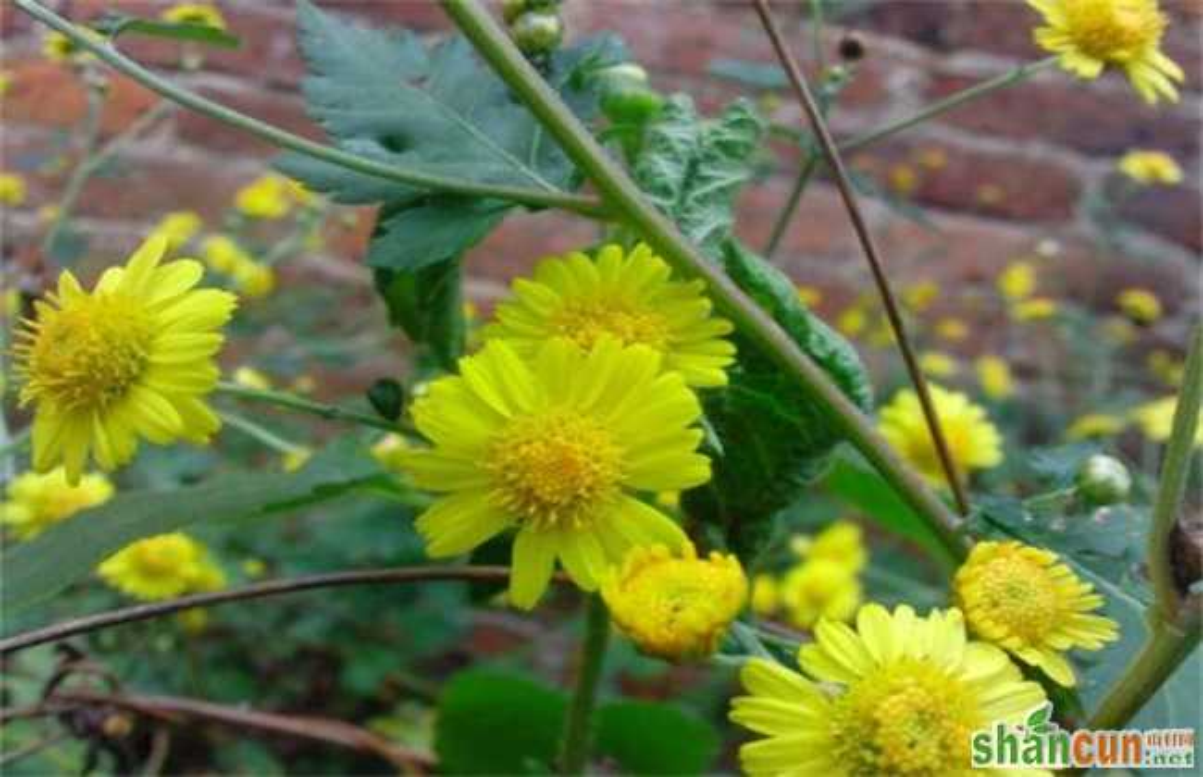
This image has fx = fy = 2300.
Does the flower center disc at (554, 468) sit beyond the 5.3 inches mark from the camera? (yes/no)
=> Yes.
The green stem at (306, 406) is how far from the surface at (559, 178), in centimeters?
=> 3.1
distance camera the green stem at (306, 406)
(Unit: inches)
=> 8.4
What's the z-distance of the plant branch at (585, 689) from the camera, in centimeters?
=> 22.3
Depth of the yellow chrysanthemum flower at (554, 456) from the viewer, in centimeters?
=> 18.5
